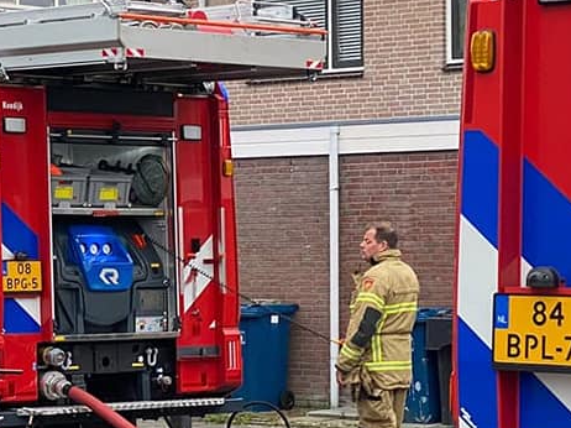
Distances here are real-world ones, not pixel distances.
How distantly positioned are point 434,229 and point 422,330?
1526 mm

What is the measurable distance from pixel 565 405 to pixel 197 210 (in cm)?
776

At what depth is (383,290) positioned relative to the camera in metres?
11.8

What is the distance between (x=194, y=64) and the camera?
40.2ft

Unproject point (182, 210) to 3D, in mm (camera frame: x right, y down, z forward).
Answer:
(-747, -23, 13297)

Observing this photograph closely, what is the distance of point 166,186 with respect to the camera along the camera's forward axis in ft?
43.2

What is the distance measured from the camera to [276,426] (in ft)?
57.7

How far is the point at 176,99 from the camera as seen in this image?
43.4 feet

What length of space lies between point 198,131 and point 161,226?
745mm

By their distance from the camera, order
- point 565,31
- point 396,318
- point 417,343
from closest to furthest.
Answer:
point 565,31 < point 396,318 < point 417,343

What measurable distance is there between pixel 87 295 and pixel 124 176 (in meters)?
0.94

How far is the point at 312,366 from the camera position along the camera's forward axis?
19.4 meters

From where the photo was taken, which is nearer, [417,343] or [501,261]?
[501,261]

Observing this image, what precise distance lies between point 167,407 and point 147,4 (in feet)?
9.70

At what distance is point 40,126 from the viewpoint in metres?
12.3

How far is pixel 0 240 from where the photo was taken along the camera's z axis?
1206 cm

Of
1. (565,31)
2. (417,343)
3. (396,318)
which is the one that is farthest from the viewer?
(417,343)

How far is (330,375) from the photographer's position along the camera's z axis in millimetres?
19261

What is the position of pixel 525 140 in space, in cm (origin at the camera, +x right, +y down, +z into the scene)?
(76, -23, 591)

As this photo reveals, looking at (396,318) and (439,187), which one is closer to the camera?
(396,318)

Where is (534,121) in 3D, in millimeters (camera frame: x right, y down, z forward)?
(789, -291, 5897)

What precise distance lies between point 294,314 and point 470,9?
1368cm

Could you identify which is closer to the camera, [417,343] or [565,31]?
[565,31]
